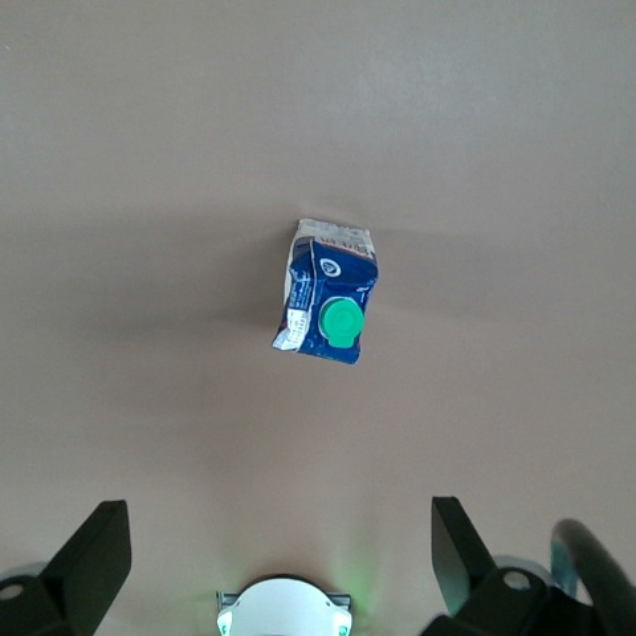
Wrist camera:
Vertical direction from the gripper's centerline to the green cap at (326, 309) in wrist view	up
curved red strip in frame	false
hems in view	false
